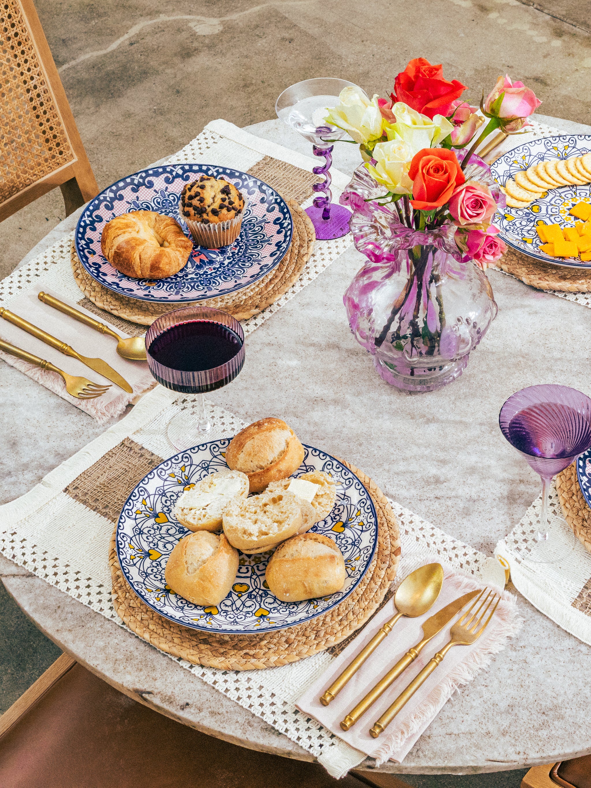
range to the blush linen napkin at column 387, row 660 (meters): 1.1
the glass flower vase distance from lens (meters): 1.3
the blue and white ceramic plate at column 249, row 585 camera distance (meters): 1.2
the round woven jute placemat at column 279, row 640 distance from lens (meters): 1.1
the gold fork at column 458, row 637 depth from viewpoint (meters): 1.1
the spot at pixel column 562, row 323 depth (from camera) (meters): 1.5
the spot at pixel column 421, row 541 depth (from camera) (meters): 1.2
